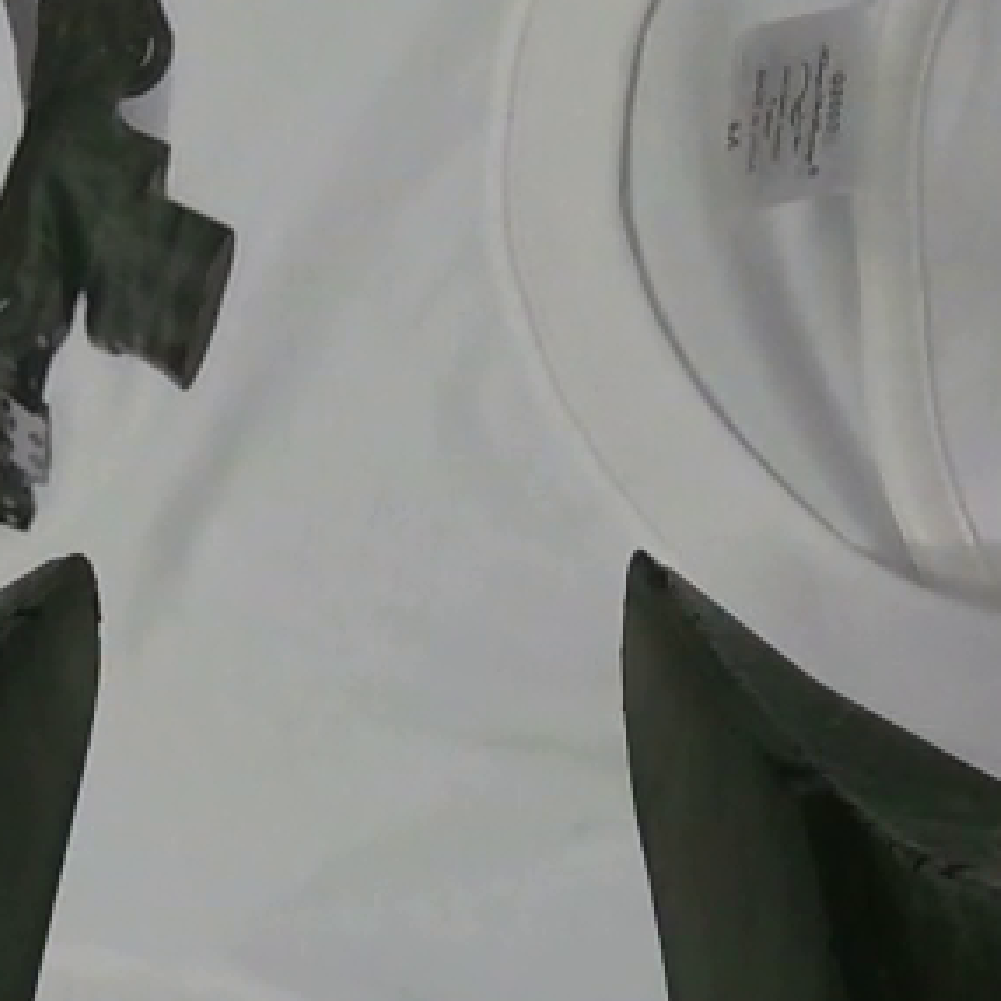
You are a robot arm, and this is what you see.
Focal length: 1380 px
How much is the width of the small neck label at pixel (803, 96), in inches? Around 0.7 inches across.
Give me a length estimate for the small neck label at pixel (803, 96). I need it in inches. Looks like 1.1 inches.
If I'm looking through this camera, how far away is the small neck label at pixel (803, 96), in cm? Roughly 22.3 centimeters from the viewpoint.
